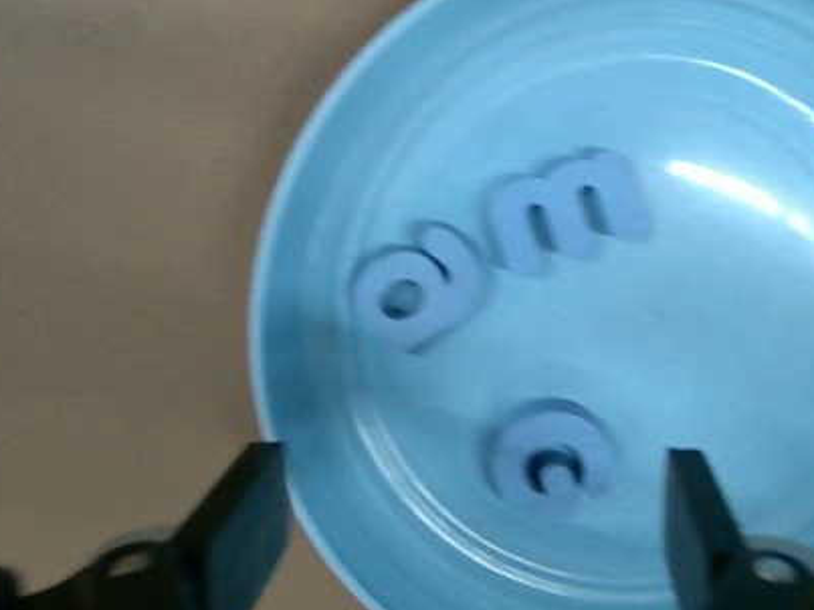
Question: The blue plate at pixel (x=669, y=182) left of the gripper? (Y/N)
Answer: N

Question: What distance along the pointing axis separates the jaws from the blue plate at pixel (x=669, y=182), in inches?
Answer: Estimated 1.7 in.

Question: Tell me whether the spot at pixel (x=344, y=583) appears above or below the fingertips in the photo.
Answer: In the photo, the spot at pixel (x=344, y=583) is below the fingertips.

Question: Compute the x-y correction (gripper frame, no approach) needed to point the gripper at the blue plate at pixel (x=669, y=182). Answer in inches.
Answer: Move 1.9 in right and 2.5 in up.

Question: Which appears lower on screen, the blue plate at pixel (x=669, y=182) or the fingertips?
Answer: In the image, the fingertips appear lower than the blue plate at pixel (x=669, y=182).

